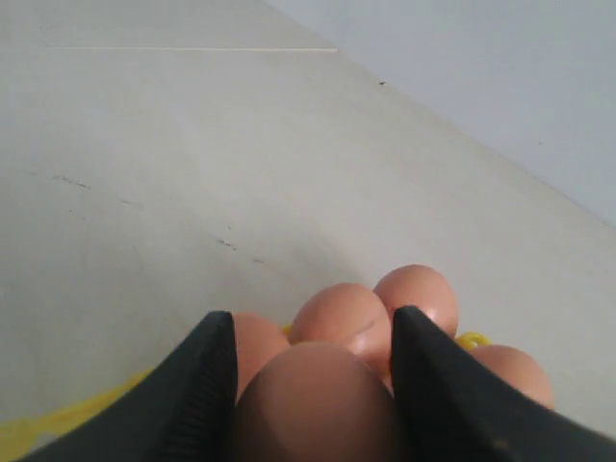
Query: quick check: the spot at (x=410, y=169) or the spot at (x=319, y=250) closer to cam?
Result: the spot at (x=319, y=250)
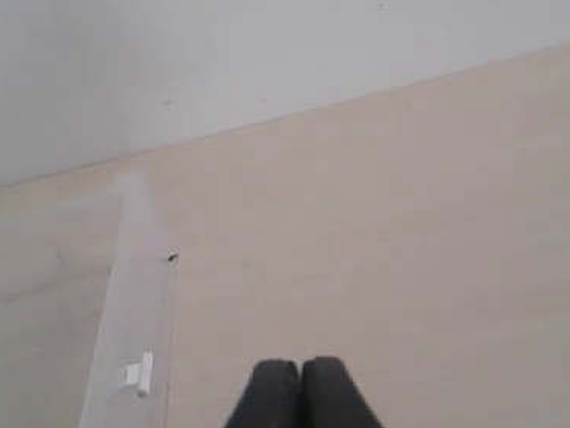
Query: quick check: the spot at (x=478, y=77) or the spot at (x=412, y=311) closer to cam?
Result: the spot at (x=412, y=311)
